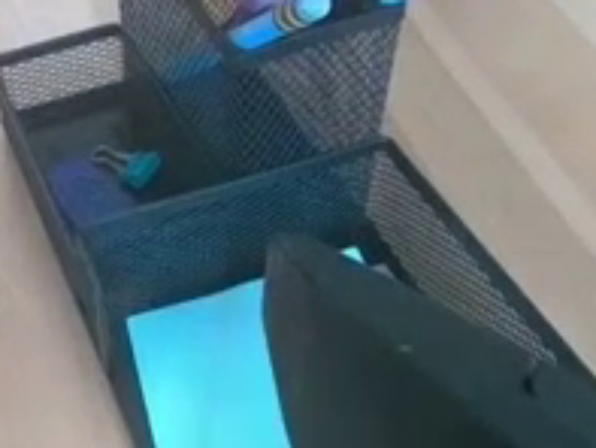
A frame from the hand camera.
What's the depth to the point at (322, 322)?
95 millimetres
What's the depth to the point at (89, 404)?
303 millimetres
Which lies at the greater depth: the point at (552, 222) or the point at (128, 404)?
the point at (552, 222)
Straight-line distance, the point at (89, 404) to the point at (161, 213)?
63 millimetres
